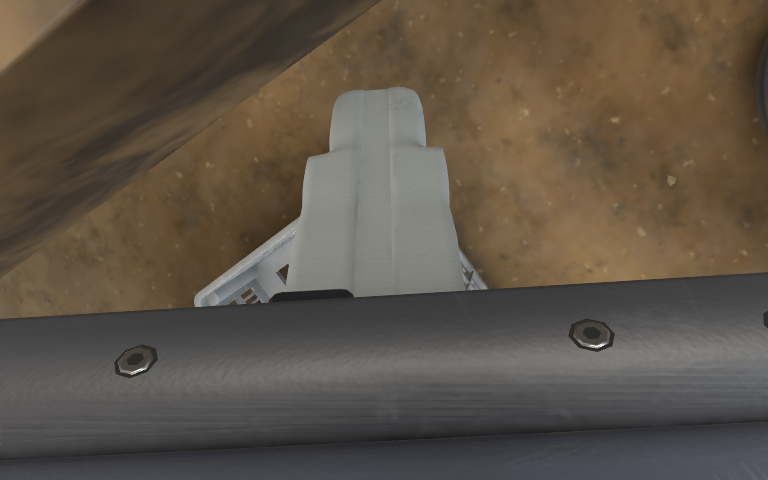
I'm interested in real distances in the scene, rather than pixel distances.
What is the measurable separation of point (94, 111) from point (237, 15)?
0.127 feet

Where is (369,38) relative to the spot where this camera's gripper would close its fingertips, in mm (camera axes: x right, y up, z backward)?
(-19, 249, -746)

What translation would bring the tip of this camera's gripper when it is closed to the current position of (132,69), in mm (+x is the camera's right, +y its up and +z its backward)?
(-52, 8, 23)

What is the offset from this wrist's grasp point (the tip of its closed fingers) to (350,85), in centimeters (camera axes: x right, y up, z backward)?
(-4.6, 18.9, -76.7)

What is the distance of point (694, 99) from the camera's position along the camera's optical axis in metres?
0.836

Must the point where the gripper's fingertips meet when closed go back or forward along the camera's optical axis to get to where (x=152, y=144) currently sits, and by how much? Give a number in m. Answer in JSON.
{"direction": "forward", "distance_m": 0.044}

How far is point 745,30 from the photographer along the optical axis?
0.806 meters

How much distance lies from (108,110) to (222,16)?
0.120ft

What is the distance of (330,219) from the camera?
11.4cm

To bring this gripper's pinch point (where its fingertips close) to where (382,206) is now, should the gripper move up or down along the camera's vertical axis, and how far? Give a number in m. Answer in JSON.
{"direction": "down", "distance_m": 0.022}

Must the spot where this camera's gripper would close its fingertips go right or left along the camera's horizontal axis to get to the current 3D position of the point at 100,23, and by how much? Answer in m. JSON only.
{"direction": "left", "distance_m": 0.046}

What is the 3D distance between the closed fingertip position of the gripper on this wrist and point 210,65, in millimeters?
46

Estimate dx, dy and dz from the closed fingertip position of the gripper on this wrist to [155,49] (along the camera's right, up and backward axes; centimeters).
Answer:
(-4.6, 1.1, 2.6)

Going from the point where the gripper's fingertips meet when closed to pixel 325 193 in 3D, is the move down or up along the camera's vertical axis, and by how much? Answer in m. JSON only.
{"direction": "down", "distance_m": 0.019}

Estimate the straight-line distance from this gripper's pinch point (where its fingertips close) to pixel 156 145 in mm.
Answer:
86

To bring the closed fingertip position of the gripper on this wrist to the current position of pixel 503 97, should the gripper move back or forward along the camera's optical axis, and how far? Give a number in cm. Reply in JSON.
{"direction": "forward", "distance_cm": 72.5}

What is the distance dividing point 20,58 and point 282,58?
0.333 ft

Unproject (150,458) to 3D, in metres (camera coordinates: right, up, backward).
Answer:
(-0.023, -0.021, -0.064)

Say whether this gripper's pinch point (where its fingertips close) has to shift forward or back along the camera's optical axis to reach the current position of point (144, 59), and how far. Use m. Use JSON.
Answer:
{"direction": "back", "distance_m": 0.025}

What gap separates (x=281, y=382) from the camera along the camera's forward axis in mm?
70
